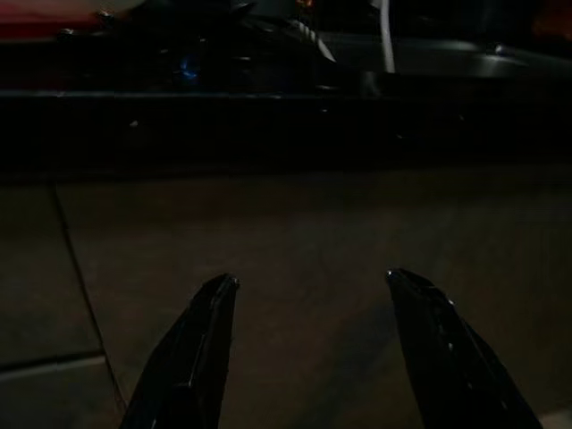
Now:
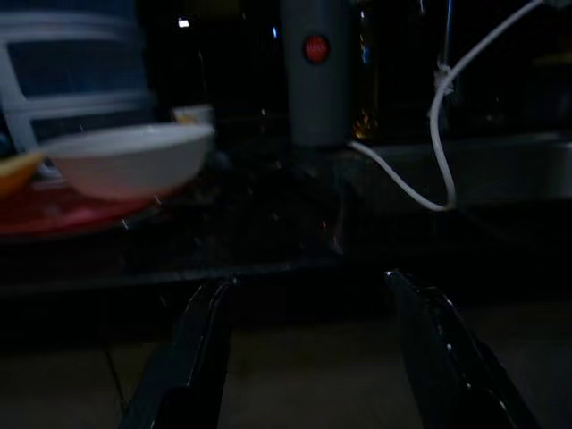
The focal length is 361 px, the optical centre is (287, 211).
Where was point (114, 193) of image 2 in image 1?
[41, 0]
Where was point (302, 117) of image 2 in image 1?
out of view
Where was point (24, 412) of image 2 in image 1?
out of view
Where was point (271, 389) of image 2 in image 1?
[229, 234]
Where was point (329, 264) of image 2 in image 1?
[310, 101]
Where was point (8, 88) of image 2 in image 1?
out of view
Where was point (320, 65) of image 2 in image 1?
out of view
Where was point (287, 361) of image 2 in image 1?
[248, 206]
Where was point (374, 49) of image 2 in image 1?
out of view
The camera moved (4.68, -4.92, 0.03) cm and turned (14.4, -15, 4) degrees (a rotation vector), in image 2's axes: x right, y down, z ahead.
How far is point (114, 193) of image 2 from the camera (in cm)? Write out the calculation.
Same point in image 1: (41, 0)
Lens distortion: small
With the camera's turn undone = (41, 0) rotated by (-14.4, 15, -4) degrees = (168, 136)
Shift in y = 136 - 193 = -57 px
Pixels from centre = 136 - 211 = -75 px
Depth = (focal length * move down - pixels from centre * move ahead) / shift = (361 * (-4.92) - (-75) * 0.03) / (-57) = (-1776.12 - (-2.25)) / (-57) = -1773.87 / (-57) = 31.1 cm
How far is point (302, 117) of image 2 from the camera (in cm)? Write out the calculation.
Same point in image 1: out of view, so can't triangulate
Depth: about 64.1 cm
